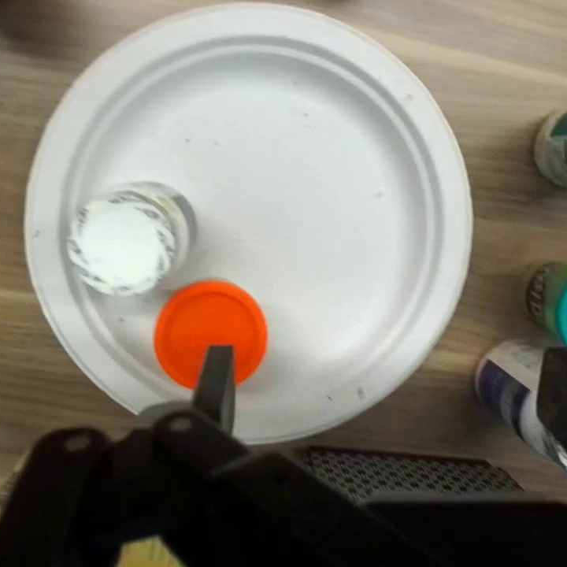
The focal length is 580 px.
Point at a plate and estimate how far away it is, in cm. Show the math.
Pixel: (248, 105)
Edges: (34, 160), (465, 276)
Apparent span = sqrt((465 - 34)**2 + (276 - 160)**2) = 446 px
Real span ~ 21.9 cm
Distance = focal length * real span / apparent span = 580 * 21.9 / 446 = 28.5 cm
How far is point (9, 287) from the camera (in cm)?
29.8
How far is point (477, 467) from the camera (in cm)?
32.7
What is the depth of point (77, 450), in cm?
10.4
